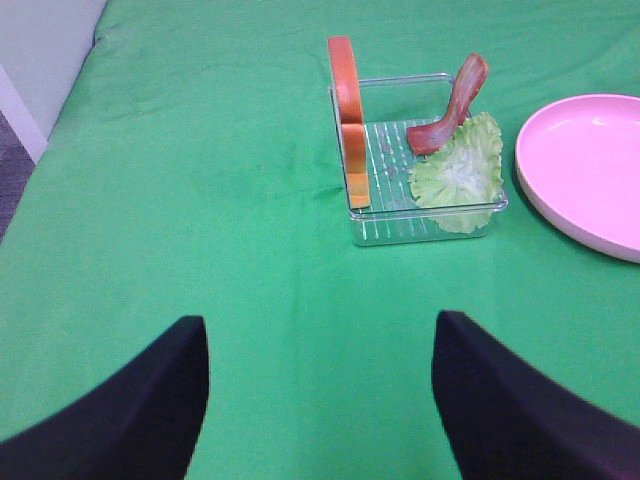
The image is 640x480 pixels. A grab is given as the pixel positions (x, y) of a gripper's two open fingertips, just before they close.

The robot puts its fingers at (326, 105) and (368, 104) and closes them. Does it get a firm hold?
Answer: Yes

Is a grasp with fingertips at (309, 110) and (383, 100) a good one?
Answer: Yes

